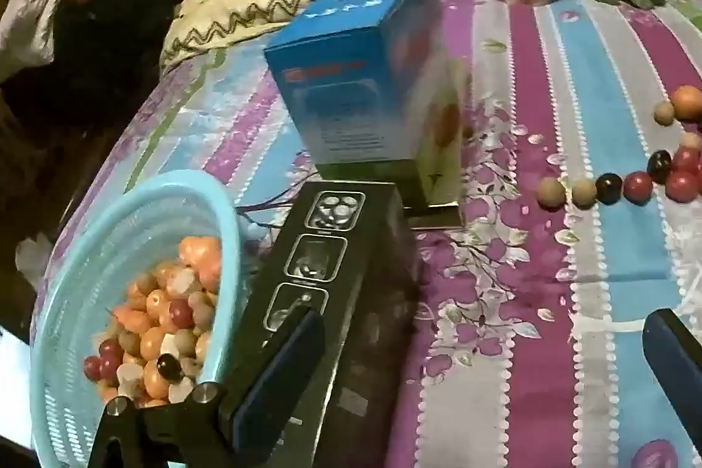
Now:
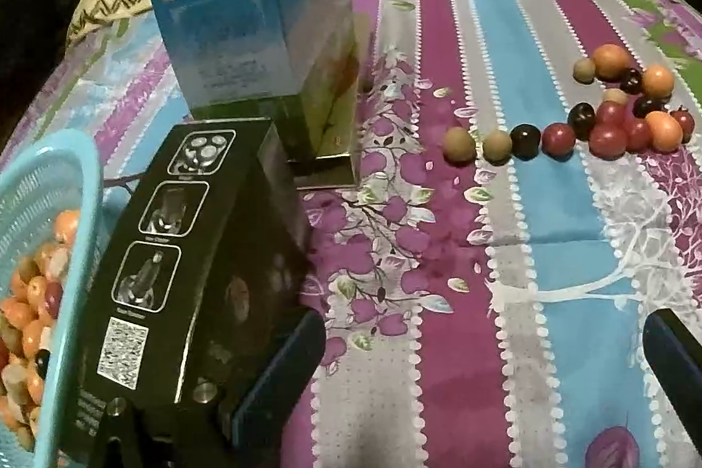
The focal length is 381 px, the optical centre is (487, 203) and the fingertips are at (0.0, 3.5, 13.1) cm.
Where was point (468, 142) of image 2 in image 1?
[559, 190]
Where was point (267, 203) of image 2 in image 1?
[393, 253]
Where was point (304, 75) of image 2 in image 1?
[416, 140]
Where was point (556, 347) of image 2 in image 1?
[620, 370]
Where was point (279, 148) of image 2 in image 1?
[400, 204]
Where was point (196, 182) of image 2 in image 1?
[335, 237]
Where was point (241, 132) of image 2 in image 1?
[369, 194]
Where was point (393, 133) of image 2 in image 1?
[494, 182]
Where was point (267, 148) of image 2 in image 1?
[392, 207]
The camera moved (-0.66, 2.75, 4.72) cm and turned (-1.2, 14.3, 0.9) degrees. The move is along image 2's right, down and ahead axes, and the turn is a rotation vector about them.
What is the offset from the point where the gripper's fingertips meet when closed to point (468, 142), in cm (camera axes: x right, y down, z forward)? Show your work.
Same point in image 1: (559, 190)
Lens distortion: small
With the camera's turn undone = (559, 190) rotated by (1.2, -14.3, -0.9) degrees = (463, 182)
Shift in y = 182 - 142 = 40 px
Pixels from centre = 182 - 203 = -21 px
Depth = (focal length * move down - pixels from centre * move ahead) / shift = (381 * 2.75 - (-21) * 4.72) / 40 = (1047.75 - (-99.12)) / 40 = 1146.87 / 40 = 28.7 cm
Right of the camera = (x - centre x) * depth / focal length = (468 - 487) * 28.7 / 381 = -1.4 cm
Down from the camera = (y - centre y) * depth / focal length = (142 - 203) * 28.7 / 381 = -4.6 cm
Offset = (right, down, depth) - fingertips = (-1.4, -4.6, 28.7) - (0.0, 3.5, 13.1) = (-1.4, -8.1, 15.6) cm
Is that point where the fingertips would close? no
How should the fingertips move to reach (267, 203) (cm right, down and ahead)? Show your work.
Same point in image 1: (393, 253)
Lens distortion: large, but it mostly cancels out here
With the camera's turn undone = (393, 253) rotated by (1.2, -14.3, -0.9) degrees = (284, 252)
Shift in y = 252 - 203 = 49 px
Pixels from centre = 252 - 203 = 49 px
Depth = (focal length * move down - pixels from centre * move ahead) / shift = (381 * 2.75 - 49 * 4.72) / 49 = (1047.75 - 231.28) / 49 = 816.47 / 49 = 16.7 cm
Right of the camera ≈ -11.0 cm
Down from the camera ≈ 0.0 cm
Offset = (right, down, depth) - fingertips = (-11.0, 0.0, 16.7) - (0.0, 3.5, 13.1) = (-11.0, -3.5, 3.6) cm
Is that point where the fingertips would close? no
